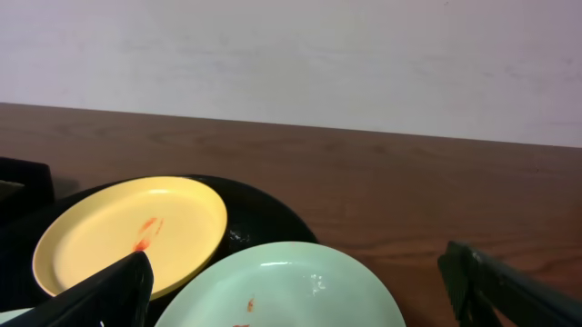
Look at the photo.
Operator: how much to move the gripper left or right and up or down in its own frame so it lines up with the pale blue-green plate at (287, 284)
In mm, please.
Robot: left: 1 millimeter, then down: 140 millimeters
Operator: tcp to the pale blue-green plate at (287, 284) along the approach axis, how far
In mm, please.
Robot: 125 millimeters
